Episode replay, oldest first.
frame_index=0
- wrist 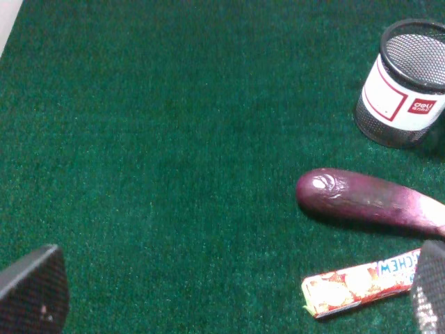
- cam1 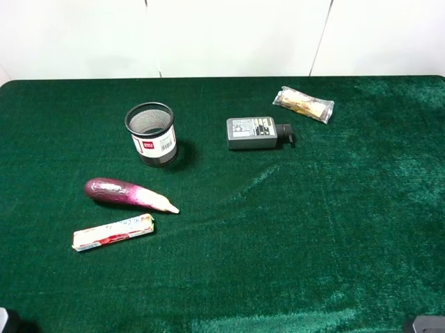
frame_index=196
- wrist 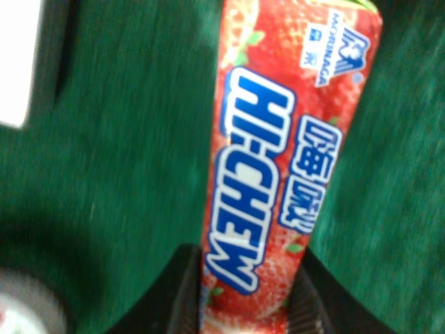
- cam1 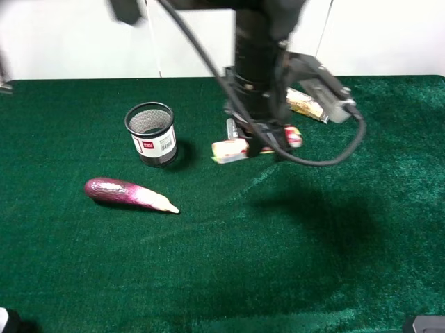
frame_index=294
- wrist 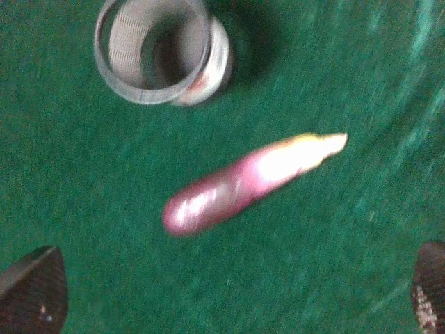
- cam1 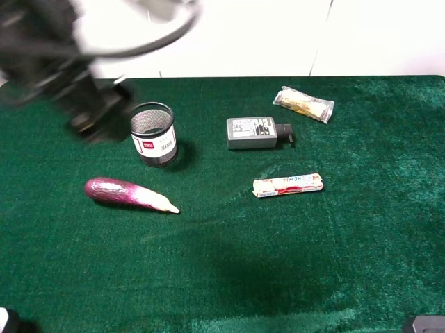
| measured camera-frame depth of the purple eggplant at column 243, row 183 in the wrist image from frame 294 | 35.1 centimetres. |
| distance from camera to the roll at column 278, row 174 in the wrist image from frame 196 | 8.4 centimetres. |
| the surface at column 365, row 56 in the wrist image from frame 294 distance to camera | 35.4 centimetres. |
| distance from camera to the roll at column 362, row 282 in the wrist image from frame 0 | 34.9 centimetres. |
